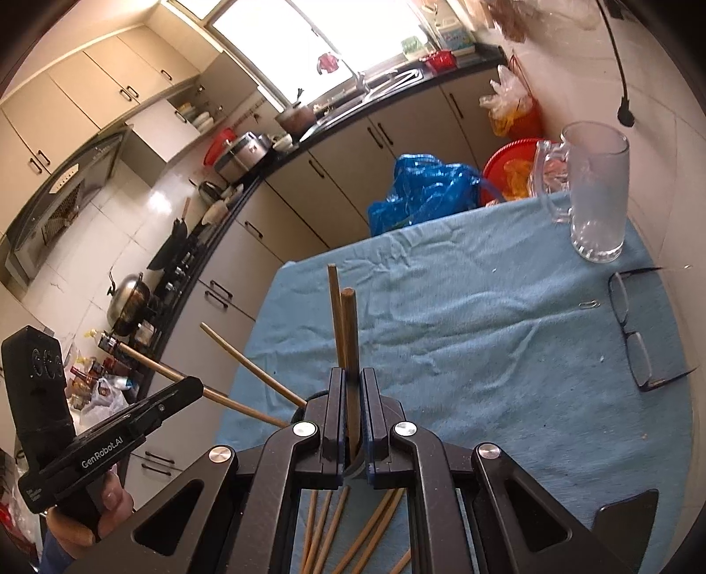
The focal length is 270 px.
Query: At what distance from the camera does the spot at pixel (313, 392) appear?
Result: Roughly 36.9 centimetres from the viewpoint.
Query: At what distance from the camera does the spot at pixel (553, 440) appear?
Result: Roughly 17.1 centimetres from the viewpoint.
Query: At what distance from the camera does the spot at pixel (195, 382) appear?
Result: Roughly 17.4 centimetres from the viewpoint.
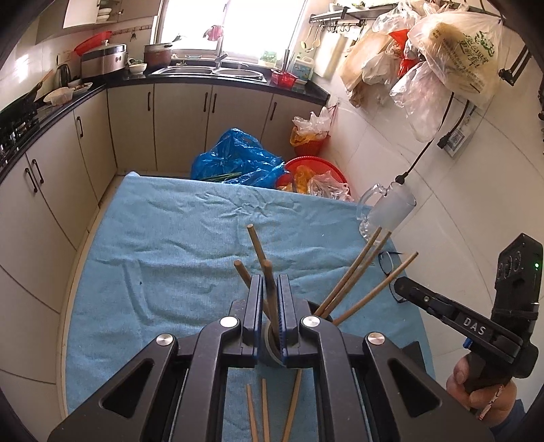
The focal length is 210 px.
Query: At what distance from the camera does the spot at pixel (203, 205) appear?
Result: Roughly 41.3 centimetres from the viewpoint.
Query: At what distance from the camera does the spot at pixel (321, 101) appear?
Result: Roughly 112.2 centimetres from the viewpoint.
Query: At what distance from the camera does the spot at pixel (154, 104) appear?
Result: Roughly 97.1 centimetres from the viewpoint.
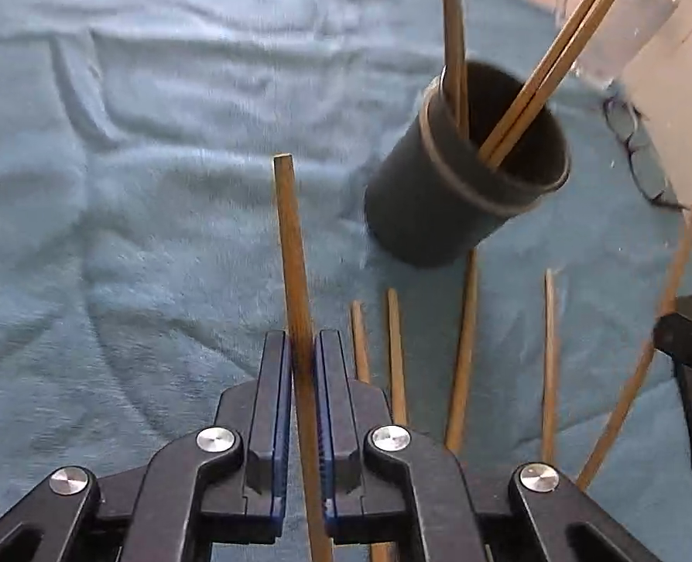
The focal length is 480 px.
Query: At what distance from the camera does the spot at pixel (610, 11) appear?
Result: Roughly 39.6 centimetres from the viewpoint.
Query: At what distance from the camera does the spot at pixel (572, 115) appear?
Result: Roughly 41.7 centimetres from the viewpoint.
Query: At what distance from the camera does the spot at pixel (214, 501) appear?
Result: Roughly 7.1 centimetres from the viewpoint.
